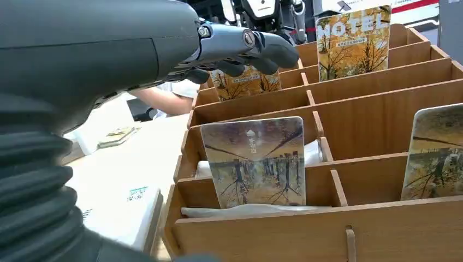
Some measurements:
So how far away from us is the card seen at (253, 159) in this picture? Close to 12.1 centimetres.
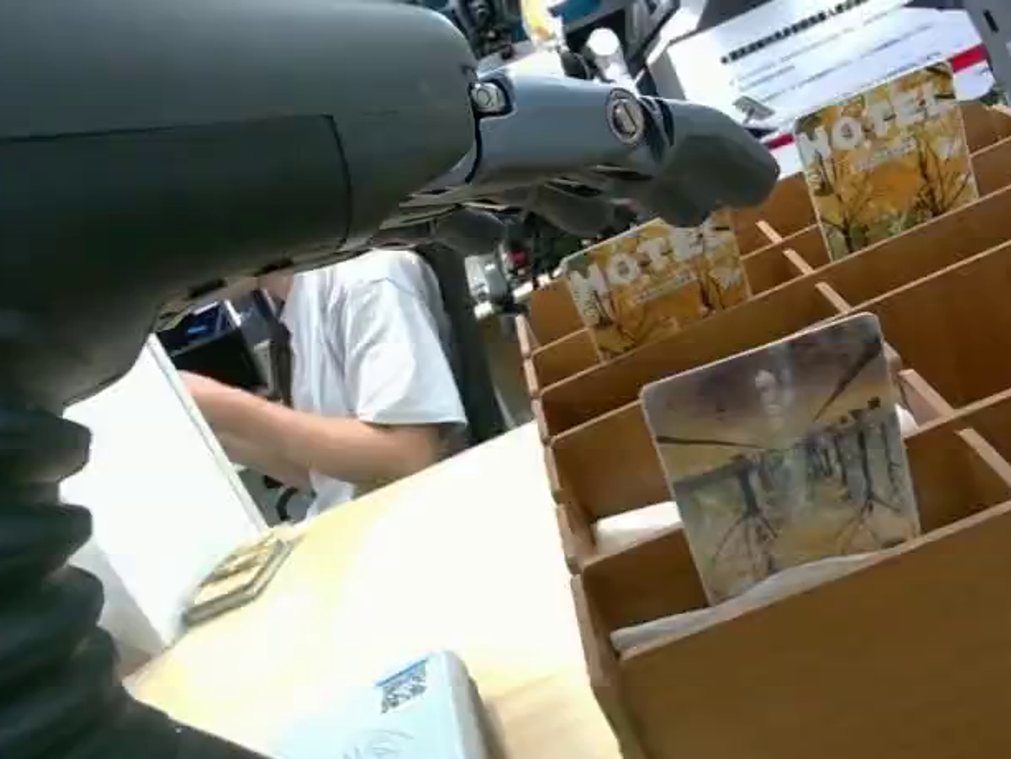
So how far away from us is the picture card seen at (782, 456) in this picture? Close to 15.0 centimetres.
